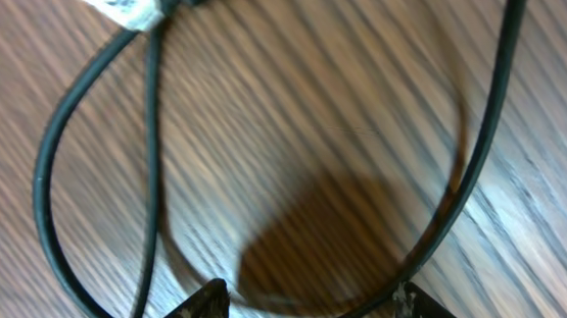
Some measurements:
Q: Where is the white tag left-right relative to the gripper fingers, and how far?
A: left 4.9cm
Q: Looking at this wrist-camera photo, should the end effector go up or down to be pointed right at the white tag?
A: up
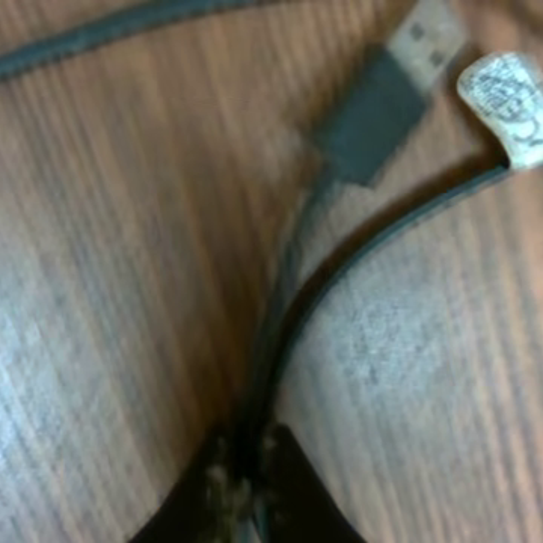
Q: Where is the white tag left-right relative to the gripper fingers, and how far?
A: right 4.2cm
Q: Looking at this wrist-camera photo, should the end effector go up or down to be pointed right at the white tag?
A: up
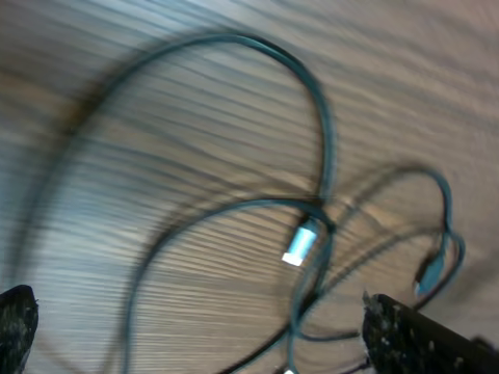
Q: Where is the plug at (304, 238) left-right relative to the gripper fingers, and how far?
A: right 5.8cm
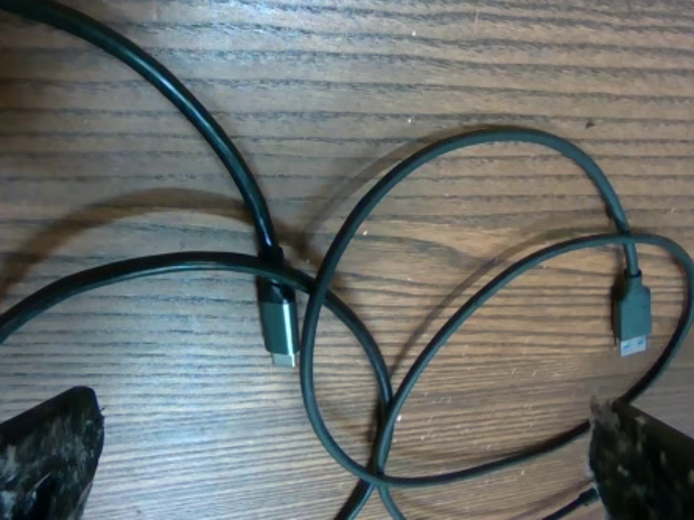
Q: Where is the plug at (634, 299) left-right relative to the gripper fingers, and how far?
A: right 11.6cm
